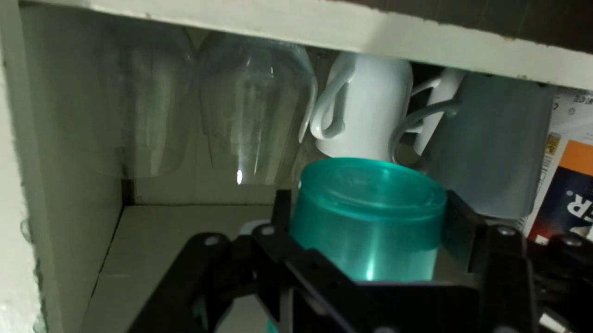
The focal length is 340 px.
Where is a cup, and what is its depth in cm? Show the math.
Location: (369, 208)
Endpoints: (296, 205), (440, 236)
Size in the image = √((440 − 296)² + (236 − 205)²) = 147 px
Actual size ≈ 6.3 cm
Depth = focal length × actual size / size in the image = 340 × 6.3 / 147 = 14.6 cm
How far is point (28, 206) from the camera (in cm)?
14.1
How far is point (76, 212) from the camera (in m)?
0.26
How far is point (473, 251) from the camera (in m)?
0.13
